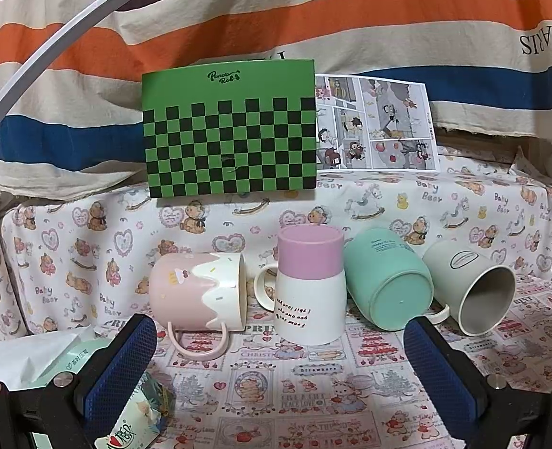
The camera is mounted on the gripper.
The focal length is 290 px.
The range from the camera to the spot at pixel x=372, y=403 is 191 millimeters.
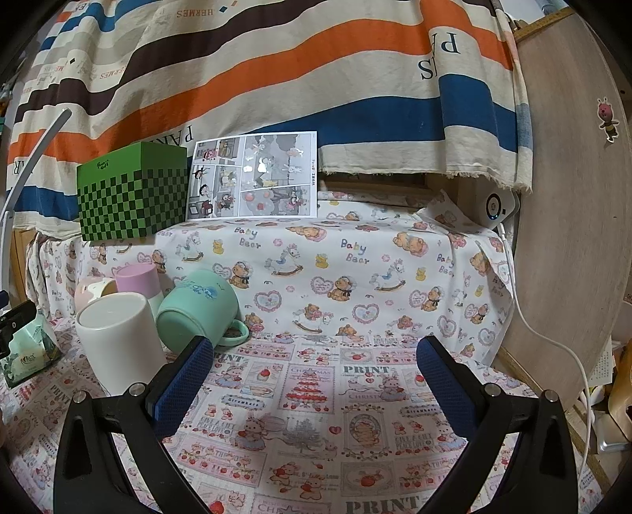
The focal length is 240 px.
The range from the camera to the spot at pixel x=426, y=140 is 272 millimeters.
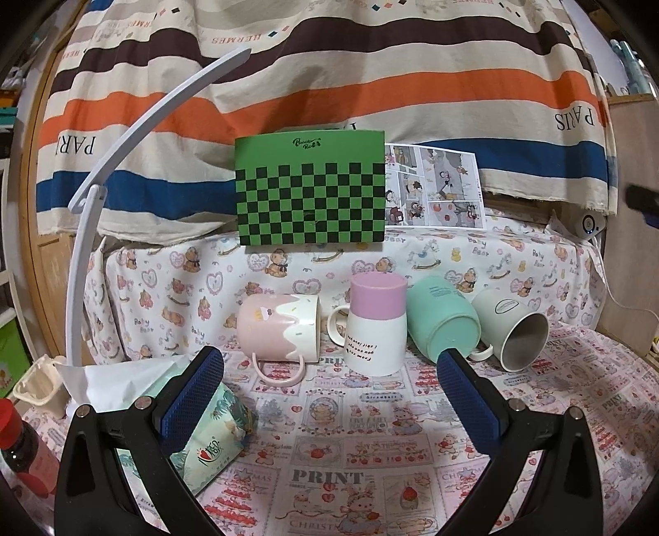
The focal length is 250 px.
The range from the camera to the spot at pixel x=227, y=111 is 304 millimeters.
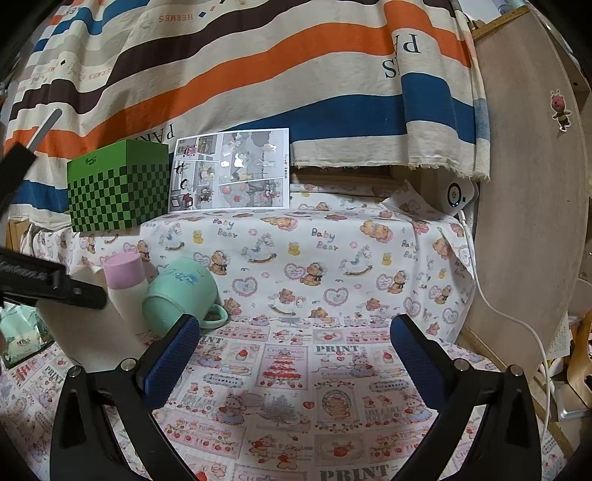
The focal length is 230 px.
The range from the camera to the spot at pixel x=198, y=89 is 339 millimeters.
